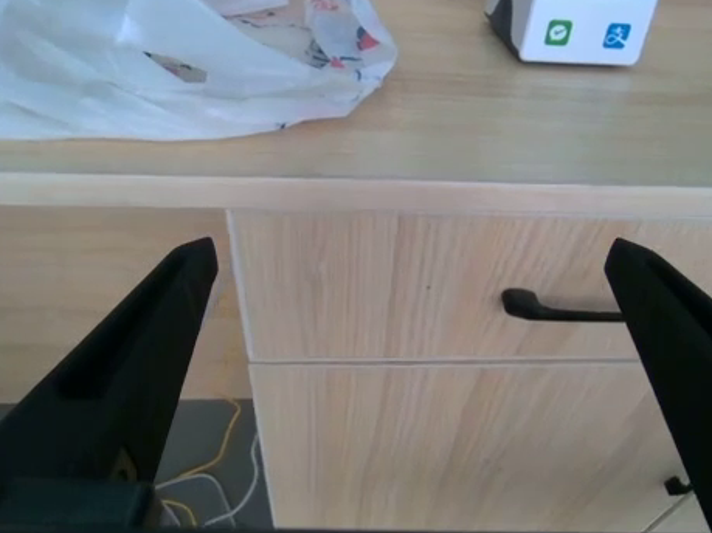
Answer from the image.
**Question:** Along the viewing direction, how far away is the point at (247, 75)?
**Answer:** 0.245 meters

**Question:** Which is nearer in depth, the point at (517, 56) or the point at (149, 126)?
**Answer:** The point at (149, 126)

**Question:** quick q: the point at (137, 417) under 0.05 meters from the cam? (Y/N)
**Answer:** N

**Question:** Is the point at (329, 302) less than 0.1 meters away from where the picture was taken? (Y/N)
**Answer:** N

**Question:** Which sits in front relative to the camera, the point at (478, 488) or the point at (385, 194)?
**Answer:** The point at (385, 194)

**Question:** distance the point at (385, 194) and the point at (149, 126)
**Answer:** 0.118 meters

